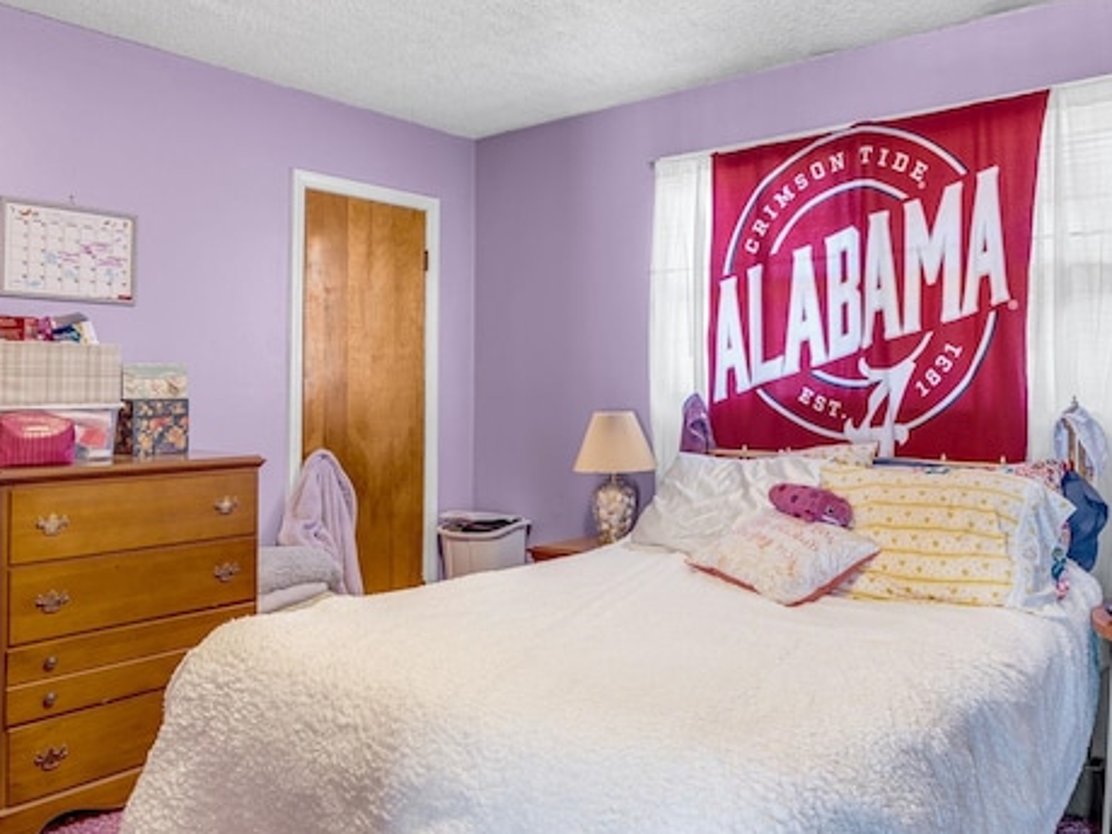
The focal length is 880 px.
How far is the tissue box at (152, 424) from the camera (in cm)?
293.6
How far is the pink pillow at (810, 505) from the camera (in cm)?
268.9
